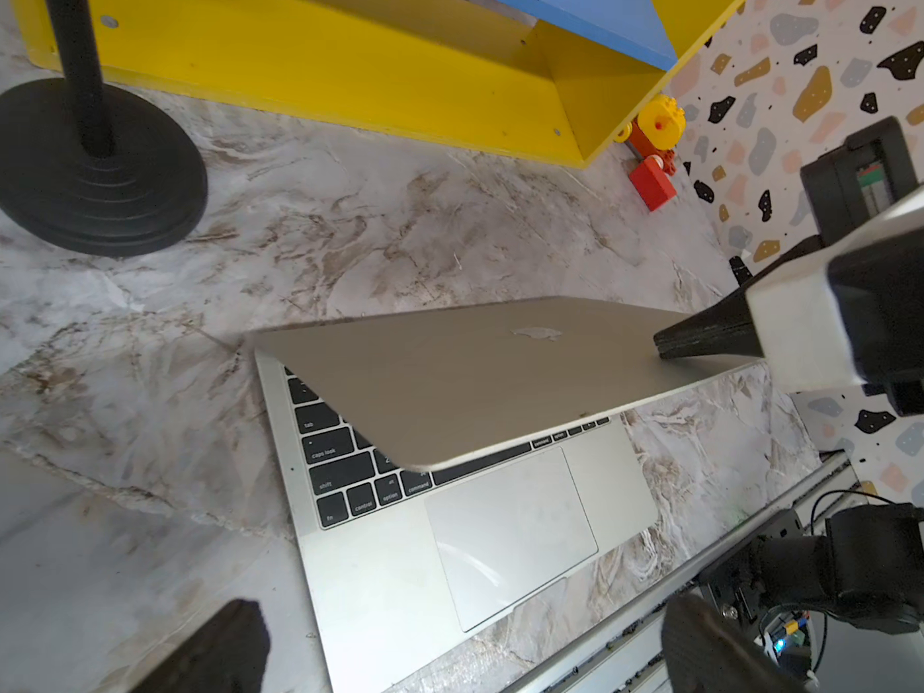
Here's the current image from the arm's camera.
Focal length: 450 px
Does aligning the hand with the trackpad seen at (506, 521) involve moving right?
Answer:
yes
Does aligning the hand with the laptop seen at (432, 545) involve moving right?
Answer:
no
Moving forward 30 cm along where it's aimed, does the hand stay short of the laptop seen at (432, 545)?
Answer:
no
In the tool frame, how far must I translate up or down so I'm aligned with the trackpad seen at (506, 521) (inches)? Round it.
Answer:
Move the gripper 6 in down.
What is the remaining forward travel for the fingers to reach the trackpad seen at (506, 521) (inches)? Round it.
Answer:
That'd be 7 in.
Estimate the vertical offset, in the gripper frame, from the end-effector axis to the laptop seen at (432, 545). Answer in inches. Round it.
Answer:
Move 6 in down.
